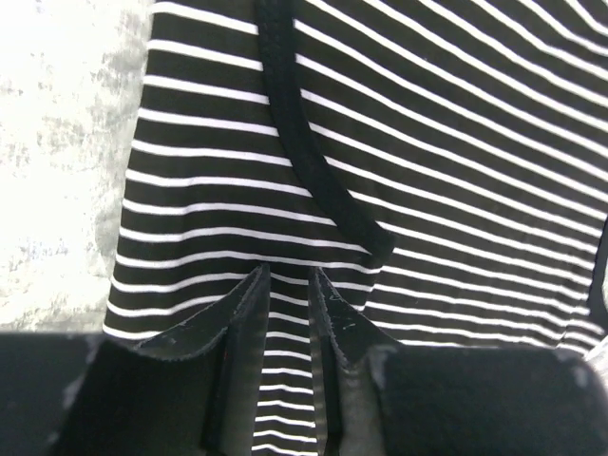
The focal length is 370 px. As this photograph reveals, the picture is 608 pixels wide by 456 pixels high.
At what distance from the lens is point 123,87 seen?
11.3cm

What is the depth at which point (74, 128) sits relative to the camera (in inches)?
4.42

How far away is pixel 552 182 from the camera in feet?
0.62

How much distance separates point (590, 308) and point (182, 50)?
0.27 meters

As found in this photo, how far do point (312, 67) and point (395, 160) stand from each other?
5.2 cm

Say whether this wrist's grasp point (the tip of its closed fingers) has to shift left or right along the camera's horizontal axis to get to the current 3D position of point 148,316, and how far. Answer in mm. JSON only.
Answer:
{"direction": "left", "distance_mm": 54}

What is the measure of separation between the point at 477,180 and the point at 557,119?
0.157ft

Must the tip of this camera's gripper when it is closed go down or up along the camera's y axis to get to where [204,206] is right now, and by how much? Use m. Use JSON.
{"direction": "up", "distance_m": 0.027}

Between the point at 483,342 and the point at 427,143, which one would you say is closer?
the point at 427,143

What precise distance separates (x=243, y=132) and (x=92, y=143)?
48 millimetres

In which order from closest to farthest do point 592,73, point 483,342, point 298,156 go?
point 298,156
point 592,73
point 483,342

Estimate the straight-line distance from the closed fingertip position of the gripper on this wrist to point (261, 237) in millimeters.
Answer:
18

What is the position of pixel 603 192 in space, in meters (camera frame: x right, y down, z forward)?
(0.163, -0.021, 0.199)

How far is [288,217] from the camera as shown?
151 mm

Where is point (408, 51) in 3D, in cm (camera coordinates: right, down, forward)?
(4.0, -6.7, 13.9)

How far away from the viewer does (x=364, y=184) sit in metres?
0.15

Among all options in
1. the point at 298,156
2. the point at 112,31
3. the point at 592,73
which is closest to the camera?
the point at 112,31

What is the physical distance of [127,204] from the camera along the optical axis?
0.411 feet

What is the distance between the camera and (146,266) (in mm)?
137

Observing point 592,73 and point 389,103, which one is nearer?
point 389,103

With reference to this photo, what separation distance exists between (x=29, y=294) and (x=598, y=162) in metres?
0.26

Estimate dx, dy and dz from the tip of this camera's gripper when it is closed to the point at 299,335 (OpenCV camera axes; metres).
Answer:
(0.005, 0.030, 0.020)

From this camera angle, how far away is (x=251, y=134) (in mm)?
132

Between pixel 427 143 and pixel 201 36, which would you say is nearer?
pixel 201 36

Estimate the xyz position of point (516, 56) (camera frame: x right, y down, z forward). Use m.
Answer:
(0.089, -0.073, 0.154)

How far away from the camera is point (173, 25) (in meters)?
0.11

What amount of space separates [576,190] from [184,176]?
0.20 m
